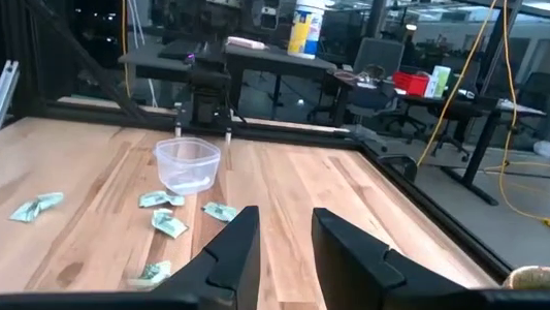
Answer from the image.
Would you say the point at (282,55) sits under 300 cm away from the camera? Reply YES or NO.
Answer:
YES
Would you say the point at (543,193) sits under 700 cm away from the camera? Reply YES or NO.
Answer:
YES
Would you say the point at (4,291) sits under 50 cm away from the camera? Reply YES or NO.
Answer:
YES
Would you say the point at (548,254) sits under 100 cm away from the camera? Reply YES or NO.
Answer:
NO
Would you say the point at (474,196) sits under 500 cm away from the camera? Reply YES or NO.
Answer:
YES
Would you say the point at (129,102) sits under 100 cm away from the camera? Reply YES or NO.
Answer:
YES
